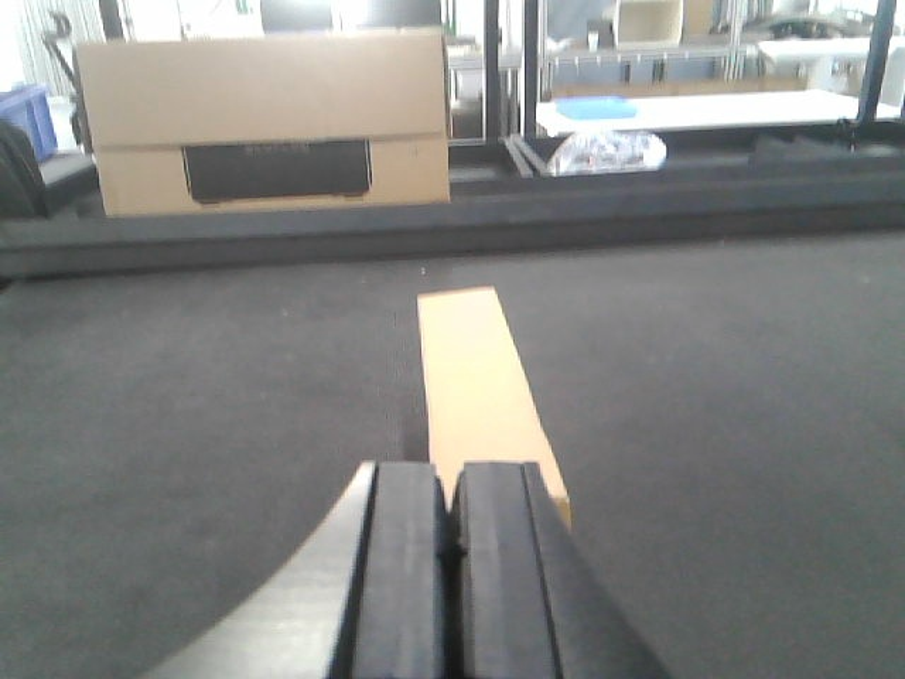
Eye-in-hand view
Lengthwise, the box near (325, 119) comes in at around forty-five centimetres.
The depth at the box near (325, 119) is ninety centimetres.
Edge to edge, the box near (325, 119) spans twenty-one centimetres.
